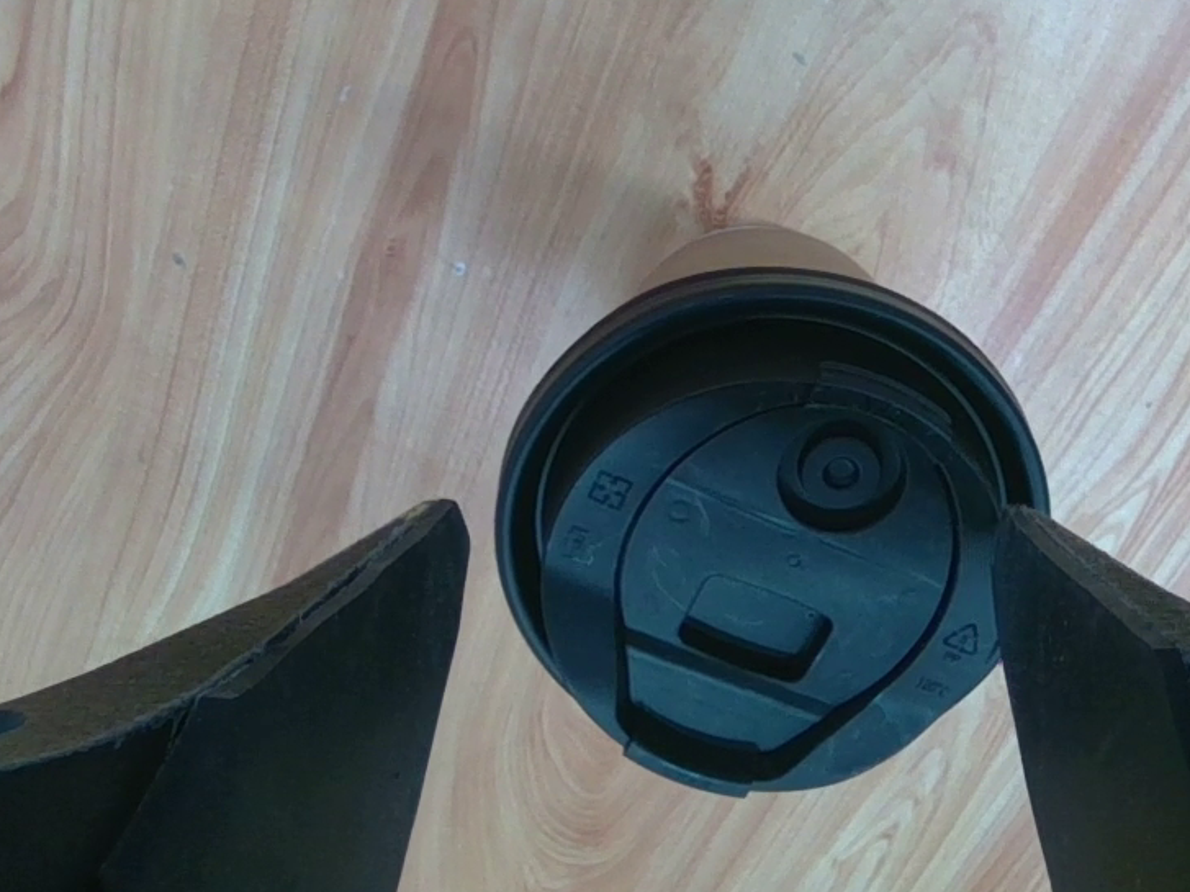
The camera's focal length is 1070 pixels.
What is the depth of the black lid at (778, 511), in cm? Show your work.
Actual size ≈ 7.9 cm
Edges: (571, 692), (971, 344)
Size in the image = sqrt((971 - 571)^2 + (692 - 344)^2) = 530 px
Depth = focal length * actual size / size in the image = 1070 * 7.9 / 530 = 15.9 cm
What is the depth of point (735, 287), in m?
0.153
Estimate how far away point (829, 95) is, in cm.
23.2
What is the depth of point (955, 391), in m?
0.155
